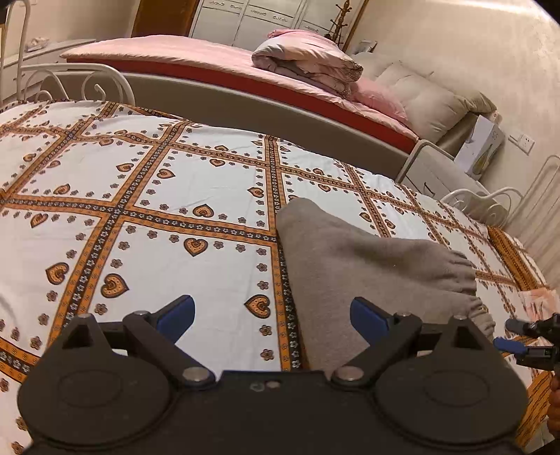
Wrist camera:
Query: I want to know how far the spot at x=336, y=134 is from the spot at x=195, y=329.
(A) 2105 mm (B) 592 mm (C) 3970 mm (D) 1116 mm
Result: (D) 1116 mm
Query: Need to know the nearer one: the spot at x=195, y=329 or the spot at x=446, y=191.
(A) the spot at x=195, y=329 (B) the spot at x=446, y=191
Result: (A) the spot at x=195, y=329
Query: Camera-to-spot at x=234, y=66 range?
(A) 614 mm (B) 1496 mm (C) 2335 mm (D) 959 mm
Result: (D) 959 mm
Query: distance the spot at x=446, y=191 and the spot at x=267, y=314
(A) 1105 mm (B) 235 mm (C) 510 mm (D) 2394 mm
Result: (A) 1105 mm
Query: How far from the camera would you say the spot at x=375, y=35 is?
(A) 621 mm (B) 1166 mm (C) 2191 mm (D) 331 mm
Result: (C) 2191 mm
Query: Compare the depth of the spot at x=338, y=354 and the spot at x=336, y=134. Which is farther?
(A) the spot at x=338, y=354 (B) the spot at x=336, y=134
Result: (B) the spot at x=336, y=134
